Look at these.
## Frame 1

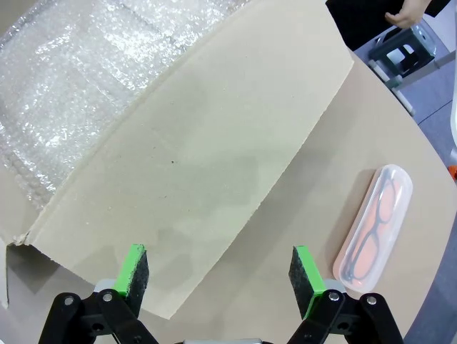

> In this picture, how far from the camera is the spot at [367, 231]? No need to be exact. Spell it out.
eleven inches
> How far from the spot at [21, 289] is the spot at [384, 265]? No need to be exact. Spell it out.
seventeen inches
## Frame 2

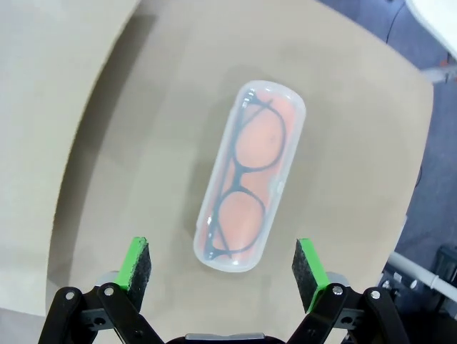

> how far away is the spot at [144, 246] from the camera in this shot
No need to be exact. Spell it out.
five inches
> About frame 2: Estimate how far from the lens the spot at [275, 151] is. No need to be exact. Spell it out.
nine inches
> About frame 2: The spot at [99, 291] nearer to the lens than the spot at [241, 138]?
yes
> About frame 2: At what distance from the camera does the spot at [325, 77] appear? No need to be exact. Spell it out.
nine inches
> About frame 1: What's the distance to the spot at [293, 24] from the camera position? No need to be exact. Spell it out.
seven inches
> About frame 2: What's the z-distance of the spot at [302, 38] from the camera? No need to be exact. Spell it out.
nine inches
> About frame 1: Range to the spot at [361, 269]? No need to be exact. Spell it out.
eleven inches
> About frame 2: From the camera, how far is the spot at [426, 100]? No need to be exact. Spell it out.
ten inches
